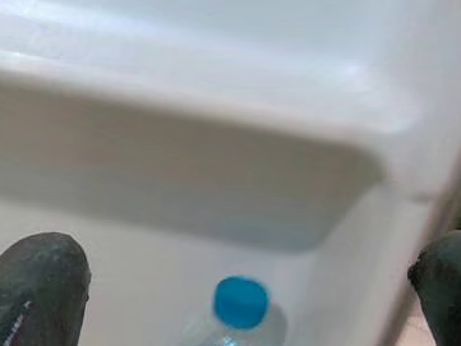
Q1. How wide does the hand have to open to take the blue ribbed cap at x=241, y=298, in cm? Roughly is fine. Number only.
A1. 3

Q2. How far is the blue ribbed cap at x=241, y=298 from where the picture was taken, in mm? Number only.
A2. 264

